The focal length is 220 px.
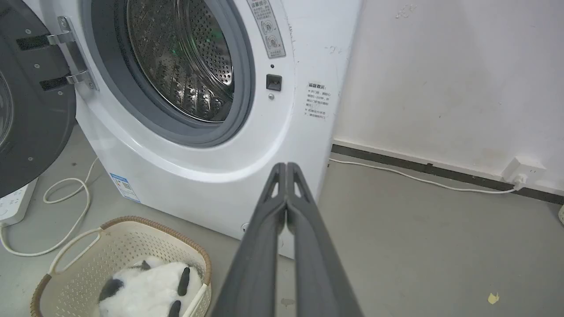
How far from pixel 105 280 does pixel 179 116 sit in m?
0.443

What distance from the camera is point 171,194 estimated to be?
0.583 metres

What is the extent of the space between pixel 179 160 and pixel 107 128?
0.191m

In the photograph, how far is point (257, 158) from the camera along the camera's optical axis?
421mm

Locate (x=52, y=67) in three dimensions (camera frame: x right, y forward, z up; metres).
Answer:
(-0.436, 0.387, 0.198)

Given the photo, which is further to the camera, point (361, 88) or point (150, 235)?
point (361, 88)

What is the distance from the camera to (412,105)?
0.789 metres

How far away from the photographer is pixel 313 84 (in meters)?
0.287

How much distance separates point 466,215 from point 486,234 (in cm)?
7.9

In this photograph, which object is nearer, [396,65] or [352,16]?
[352,16]

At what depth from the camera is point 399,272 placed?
0.605 metres

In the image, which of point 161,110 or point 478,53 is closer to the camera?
point 161,110

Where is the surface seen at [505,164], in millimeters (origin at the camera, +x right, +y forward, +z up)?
(862, 811, 31)

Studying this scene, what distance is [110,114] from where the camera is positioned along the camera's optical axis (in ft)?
1.650

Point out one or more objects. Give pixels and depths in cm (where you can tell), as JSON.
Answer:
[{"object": "power strip", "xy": [15, 203]}, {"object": "white cable", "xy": [65, 195]}, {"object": "basket", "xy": [110, 250], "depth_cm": 51.4}, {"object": "socket", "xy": [522, 171], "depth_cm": 78.3}, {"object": "plush", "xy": [150, 290], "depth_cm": 42.4}]

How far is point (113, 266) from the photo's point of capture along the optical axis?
53.0cm

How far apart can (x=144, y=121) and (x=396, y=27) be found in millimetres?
776

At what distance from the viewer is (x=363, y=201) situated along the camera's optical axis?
0.788 metres
